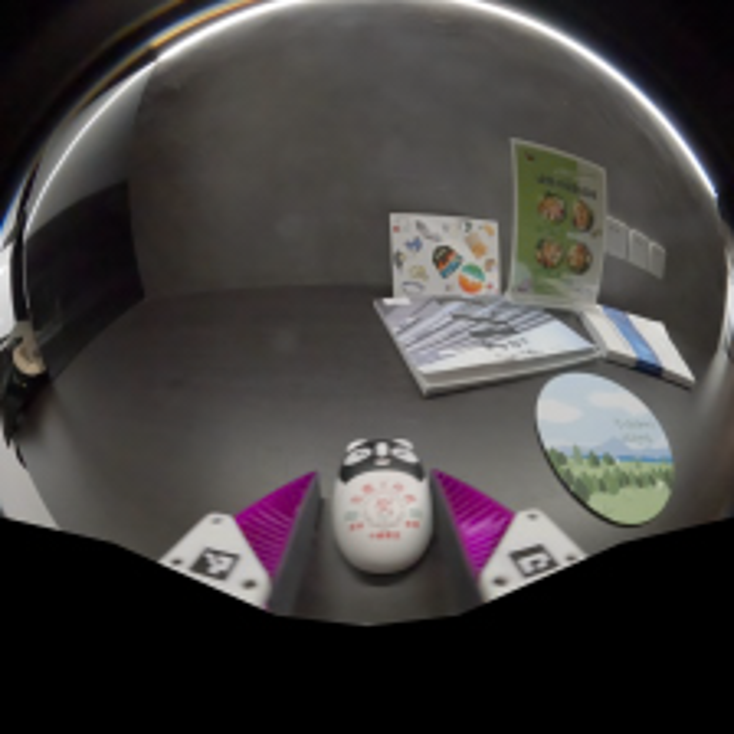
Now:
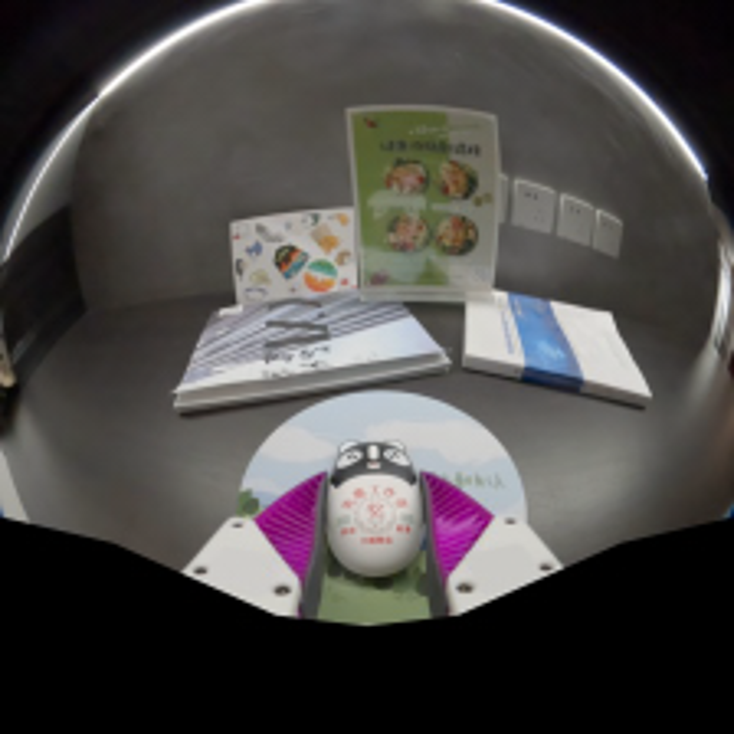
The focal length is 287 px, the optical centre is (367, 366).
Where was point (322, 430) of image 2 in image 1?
[564, 399]
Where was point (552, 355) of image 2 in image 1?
[645, 351]
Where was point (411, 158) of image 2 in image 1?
[556, 193]
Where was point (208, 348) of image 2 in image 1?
[410, 334]
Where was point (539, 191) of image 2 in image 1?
[618, 226]
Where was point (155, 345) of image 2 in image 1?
[310, 330]
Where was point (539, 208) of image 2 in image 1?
[618, 239]
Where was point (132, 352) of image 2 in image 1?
[274, 336]
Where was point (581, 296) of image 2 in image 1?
[639, 309]
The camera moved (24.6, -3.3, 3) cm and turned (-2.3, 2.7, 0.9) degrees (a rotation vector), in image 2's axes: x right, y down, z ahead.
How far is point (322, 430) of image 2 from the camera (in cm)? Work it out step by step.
Match in image 1: (564, 399)
Lens distortion: too large to triangulate
Depth by eye ≈ 24.5 cm
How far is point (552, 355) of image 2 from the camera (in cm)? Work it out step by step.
Match in image 1: (645, 351)
Lens distortion: too large to triangulate
Depth by eye ≈ 30.7 cm
